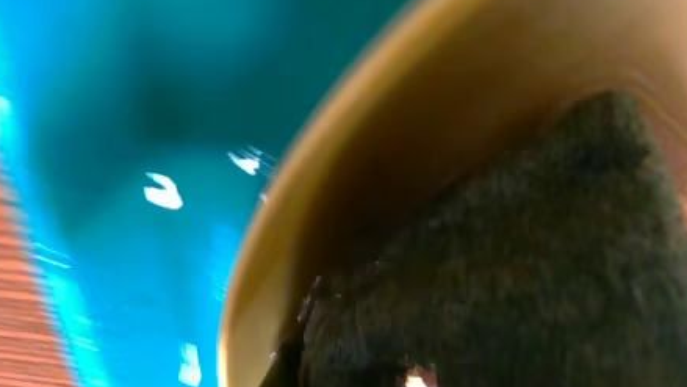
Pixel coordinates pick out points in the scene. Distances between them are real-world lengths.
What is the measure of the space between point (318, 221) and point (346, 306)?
15 mm

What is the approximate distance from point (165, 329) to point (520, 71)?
0.087 meters

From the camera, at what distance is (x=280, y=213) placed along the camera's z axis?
0.088m

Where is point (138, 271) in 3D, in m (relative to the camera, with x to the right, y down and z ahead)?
(-0.040, 0.015, 0.099)

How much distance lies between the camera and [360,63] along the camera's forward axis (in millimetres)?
72

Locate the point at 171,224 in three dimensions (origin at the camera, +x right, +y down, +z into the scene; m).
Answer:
(-0.031, 0.006, 0.091)

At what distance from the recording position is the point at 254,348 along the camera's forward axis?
0.104 meters

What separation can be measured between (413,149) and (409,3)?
0.023 metres

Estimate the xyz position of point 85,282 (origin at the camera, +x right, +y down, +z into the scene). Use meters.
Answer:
(-0.053, 0.018, 0.103)

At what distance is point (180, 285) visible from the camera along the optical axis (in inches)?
3.93

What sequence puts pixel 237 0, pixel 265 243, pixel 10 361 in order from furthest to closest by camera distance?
pixel 10 361 → pixel 265 243 → pixel 237 0

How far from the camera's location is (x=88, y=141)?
0.083m

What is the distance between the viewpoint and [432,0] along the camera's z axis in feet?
0.222

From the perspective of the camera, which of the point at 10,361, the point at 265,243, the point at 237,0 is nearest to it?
the point at 237,0

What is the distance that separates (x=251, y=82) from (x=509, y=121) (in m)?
0.040

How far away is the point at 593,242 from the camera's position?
0.073 m

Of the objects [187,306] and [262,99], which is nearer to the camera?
[262,99]

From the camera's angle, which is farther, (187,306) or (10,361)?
(10,361)

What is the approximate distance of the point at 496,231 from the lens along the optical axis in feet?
0.258

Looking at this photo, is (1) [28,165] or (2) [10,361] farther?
(2) [10,361]

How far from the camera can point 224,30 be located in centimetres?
7.1

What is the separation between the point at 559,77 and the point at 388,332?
4.5cm

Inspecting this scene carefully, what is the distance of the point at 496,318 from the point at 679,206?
0.099ft
